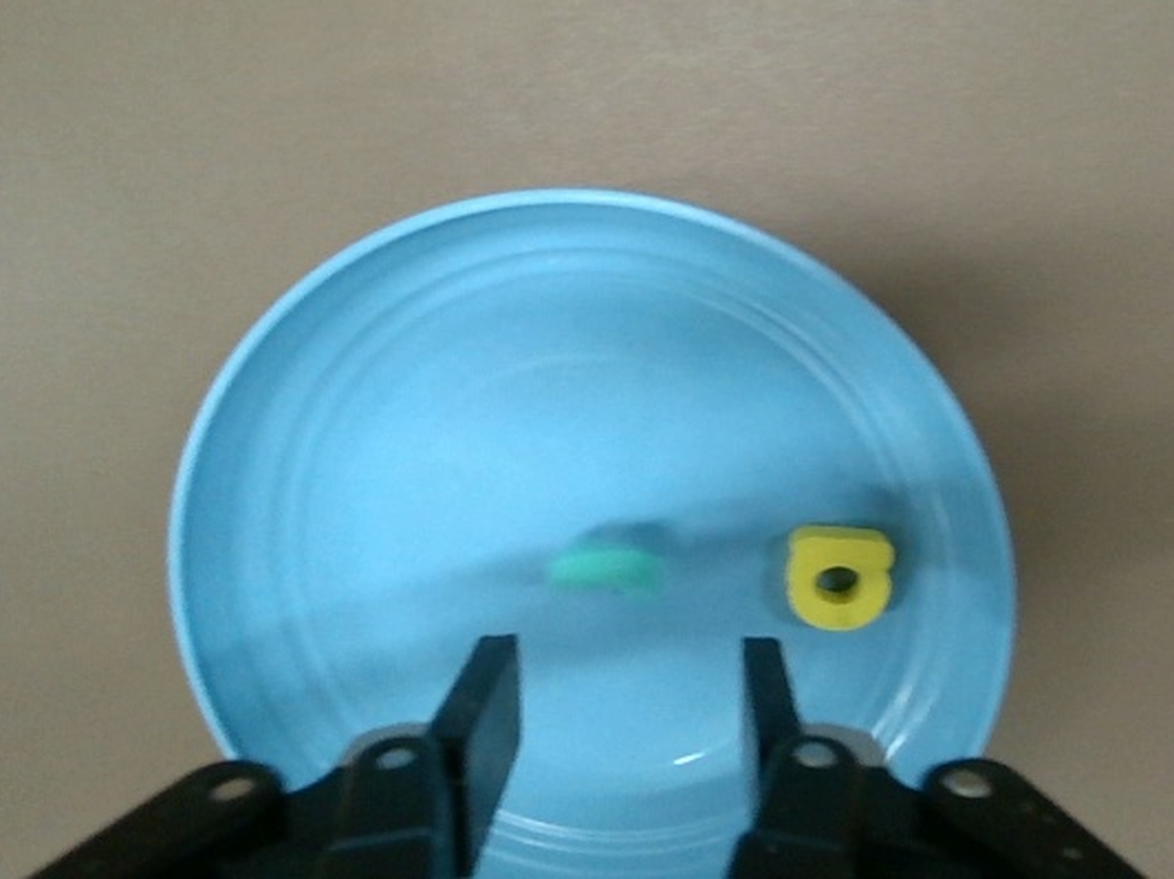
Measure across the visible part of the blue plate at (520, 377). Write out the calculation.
Actual size ≈ 19.1 cm
Opposite edges: (172, 534), (1005, 534)
Size in pixels = 1005 − 172 = 833 px
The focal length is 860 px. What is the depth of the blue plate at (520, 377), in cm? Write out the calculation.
Depth = focal length × actual size / size in pixels = 860 × 19.1 / 833 = 19.7 cm
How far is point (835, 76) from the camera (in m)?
0.195
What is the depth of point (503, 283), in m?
0.200
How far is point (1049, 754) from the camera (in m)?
0.226
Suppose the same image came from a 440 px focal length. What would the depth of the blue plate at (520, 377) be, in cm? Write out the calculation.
Depth = focal length × actual size / size in pixels = 440 × 19.1 / 833 = 10.1 cm
